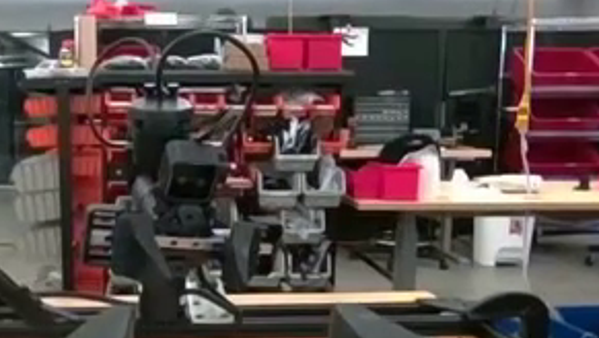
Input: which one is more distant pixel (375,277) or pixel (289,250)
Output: pixel (375,277)
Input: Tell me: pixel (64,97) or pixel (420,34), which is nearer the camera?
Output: pixel (64,97)
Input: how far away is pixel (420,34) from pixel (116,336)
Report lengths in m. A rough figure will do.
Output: 5.0
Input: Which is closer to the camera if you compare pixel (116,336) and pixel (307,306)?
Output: pixel (116,336)
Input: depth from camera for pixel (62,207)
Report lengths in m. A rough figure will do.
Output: 2.6
